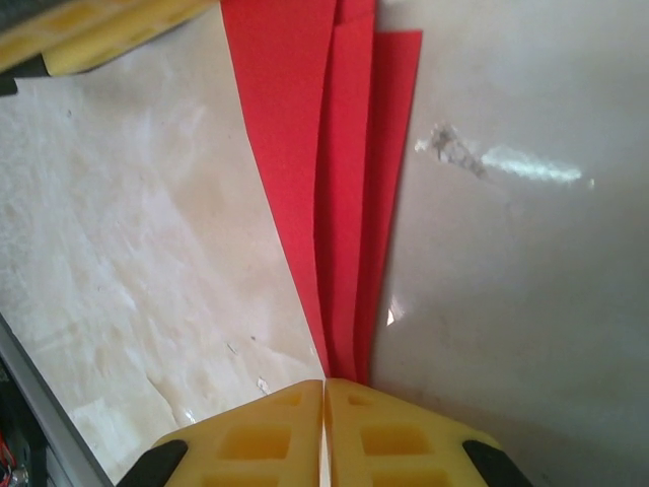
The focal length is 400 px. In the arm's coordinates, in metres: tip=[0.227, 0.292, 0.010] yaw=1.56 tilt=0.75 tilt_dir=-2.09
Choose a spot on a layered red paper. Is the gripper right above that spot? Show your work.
Layered red paper: pixel (326, 83)
Going straight down, the gripper lands at: (333, 394)
Gap right in the image ≈ 0.002 m
Gap up in the image ≈ 0.070 m
Image right, in the arm's axes = (cos(yaw), sin(yaw)) = (cos(1.56), sin(1.56)) = (0.011, 1.000)
Image up, in the arm's axes = (-sin(yaw), cos(yaw)) = (-1.000, 0.011)
Move = gap right × image right + gap up × image up = 0.002 × (0.011, 1.000) + 0.070 × (-1.000, 0.011) = (-0.070, 0.003) m
Target = tip + move = (0.227, 0.292) + (-0.070, 0.003) = (0.157, 0.295) m
Length of the move = √((-0.070)² + 0.003²) = 0.070 m
Lined up (within 0.02 m)? 0.070 ≥ 0.02, so no
